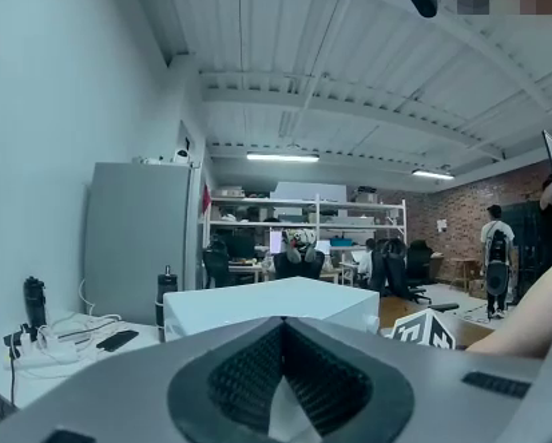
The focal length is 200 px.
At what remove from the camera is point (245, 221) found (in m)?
3.494

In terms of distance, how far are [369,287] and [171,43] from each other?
3.800 metres

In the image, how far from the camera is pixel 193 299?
40.9 cm

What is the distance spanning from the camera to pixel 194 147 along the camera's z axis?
2017 millimetres

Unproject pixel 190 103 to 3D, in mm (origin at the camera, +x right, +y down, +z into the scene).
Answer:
(-840, -1150, 1730)

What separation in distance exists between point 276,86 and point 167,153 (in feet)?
4.926

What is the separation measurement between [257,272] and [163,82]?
8.353 ft

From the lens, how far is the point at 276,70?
6.102 feet

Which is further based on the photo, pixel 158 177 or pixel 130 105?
pixel 130 105

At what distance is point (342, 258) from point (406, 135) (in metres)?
2.434

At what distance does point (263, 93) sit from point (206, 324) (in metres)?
2.541

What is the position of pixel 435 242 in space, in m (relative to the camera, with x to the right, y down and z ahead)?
(4.029, 0.553, 4.320)

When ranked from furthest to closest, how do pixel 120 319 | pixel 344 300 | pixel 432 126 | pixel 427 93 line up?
pixel 432 126, pixel 427 93, pixel 120 319, pixel 344 300

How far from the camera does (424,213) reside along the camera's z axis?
15.466 feet

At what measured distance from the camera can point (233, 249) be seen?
324.3 centimetres

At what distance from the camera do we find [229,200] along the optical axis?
344.0 cm

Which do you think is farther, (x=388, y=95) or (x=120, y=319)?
(x=388, y=95)

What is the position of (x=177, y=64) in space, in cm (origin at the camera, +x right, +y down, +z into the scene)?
(-95.2, -149.4, 153.2)

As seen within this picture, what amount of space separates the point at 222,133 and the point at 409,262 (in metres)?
4.050

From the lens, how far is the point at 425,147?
124.55 inches

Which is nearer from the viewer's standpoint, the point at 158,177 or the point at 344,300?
the point at 344,300

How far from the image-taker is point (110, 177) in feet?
2.636

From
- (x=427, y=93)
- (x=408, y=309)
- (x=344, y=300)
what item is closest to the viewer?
(x=344, y=300)
